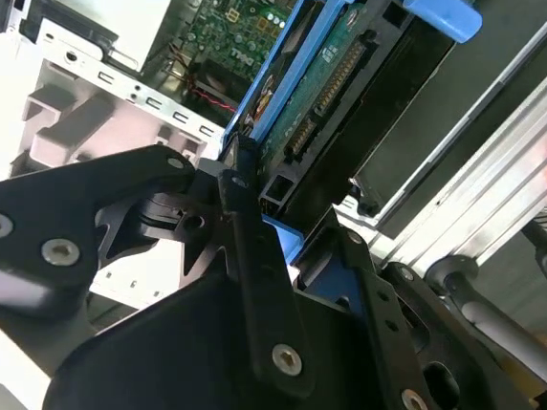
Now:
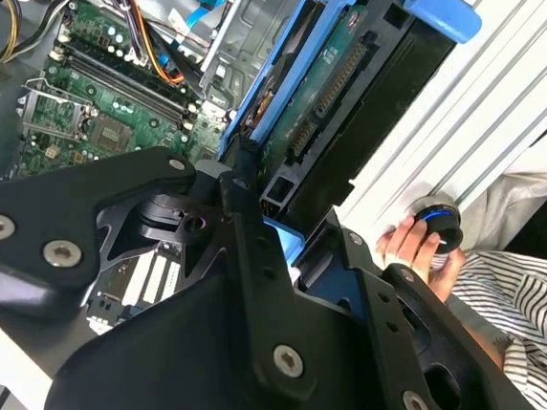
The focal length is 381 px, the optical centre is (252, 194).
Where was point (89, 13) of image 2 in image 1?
out of view
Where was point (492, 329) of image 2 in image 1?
out of view
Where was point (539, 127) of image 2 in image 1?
out of view
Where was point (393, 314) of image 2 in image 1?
on the gripper
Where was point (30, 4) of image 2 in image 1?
out of view
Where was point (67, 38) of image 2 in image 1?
out of view
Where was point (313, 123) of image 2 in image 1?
moved
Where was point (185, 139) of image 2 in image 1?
hidden
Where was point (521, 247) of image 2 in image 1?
out of view
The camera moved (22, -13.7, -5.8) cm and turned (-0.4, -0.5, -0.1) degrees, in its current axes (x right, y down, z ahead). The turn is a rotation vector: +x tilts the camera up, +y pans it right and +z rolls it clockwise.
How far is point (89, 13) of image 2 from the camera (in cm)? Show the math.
In image 1: out of view, so can't triangulate
Depth by eye ≈ 37.9 cm
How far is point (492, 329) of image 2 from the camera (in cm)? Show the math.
In image 1: out of view, so can't triangulate
Depth by eye ≈ 77.6 cm
